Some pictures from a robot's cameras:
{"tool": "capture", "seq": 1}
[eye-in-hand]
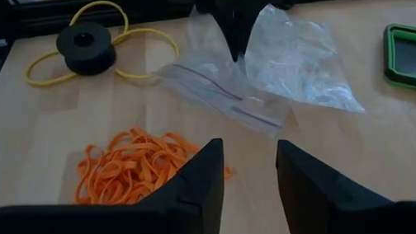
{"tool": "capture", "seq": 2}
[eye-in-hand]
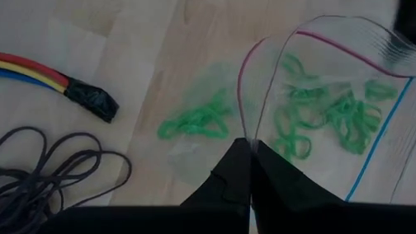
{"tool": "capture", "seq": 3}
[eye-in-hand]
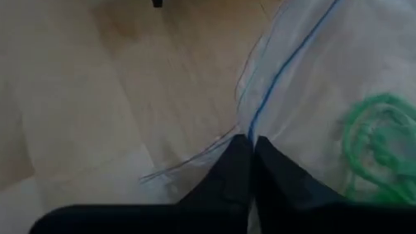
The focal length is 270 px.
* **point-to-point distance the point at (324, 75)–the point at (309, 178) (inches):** 3
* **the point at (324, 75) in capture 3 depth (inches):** 5
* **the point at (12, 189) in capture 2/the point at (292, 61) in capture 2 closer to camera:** point at (12, 189) in capture 2
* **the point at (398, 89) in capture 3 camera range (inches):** 5
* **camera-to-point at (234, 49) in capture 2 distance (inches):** 10
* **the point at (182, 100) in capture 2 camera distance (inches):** 10
